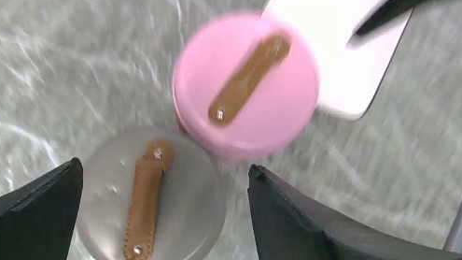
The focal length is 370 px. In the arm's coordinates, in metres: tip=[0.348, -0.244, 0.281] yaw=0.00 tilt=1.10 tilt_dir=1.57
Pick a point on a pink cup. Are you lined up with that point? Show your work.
Pink cup: at (278, 108)
Going straight down, the gripper lands at: (171, 186)
Error right in the image ≈ 0.076 m
Error up in the image ≈ 0.056 m
Image right, in the arm's axes = (cos(yaw), sin(yaw)) = (cos(0.00), sin(0.00)) = (1.000, 0.000)
Image up, in the arm's axes = (-sin(yaw), cos(yaw)) = (0.000, 1.000)
Move = error right · image right + error up · image up = 0.076 · (1.000, 0.000) + 0.056 · (0.000, 1.000) = (0.076, 0.056) m
Goal = tip + move = (0.348, -0.244) + (0.076, 0.056) = (0.424, -0.188) m
Distance to move = √(0.076² + 0.056²) = 0.094 m
Lined up (within 0.02 m)? 0.094 ≥ 0.02, so no
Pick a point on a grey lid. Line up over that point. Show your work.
Grey lid: at (191, 209)
Going straight down, the gripper lands at: (171, 186)
Error right in the image ≈ 0.015 m
Error up in the image ≈ -0.015 m
Image right, in the arm's axes = (cos(yaw), sin(yaw)) = (cos(0.00), sin(0.00)) = (1.000, 0.000)
Image up, in the arm's axes = (-sin(yaw), cos(yaw)) = (0.000, 1.000)
Move = error right · image right + error up · image up = 0.015 · (1.000, 0.000) + (-0.015) · (0.000, 1.000) = (0.015, -0.015) m
Goal = tip + move = (0.348, -0.244) + (0.015, -0.015) = (0.363, -0.259) m
Distance to move = √(0.015² + (-0.015)²) = 0.021 m
Lined up already (within 0.02 m)? 0.021 ≥ 0.02, so no
